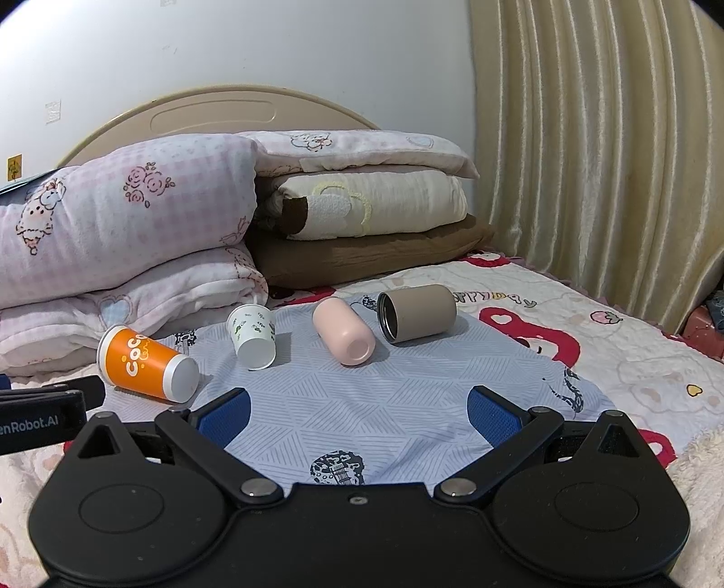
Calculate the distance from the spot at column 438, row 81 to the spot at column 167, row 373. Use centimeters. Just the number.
142.9
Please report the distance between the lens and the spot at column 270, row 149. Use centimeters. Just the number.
61.4
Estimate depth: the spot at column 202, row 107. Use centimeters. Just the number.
81.2
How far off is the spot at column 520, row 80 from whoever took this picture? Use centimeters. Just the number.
96.9
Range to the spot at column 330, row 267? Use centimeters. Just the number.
73.0
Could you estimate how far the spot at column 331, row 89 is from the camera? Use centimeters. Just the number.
99.3
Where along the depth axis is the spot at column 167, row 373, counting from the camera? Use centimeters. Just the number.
34.3
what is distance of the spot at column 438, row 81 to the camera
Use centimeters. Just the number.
114.0
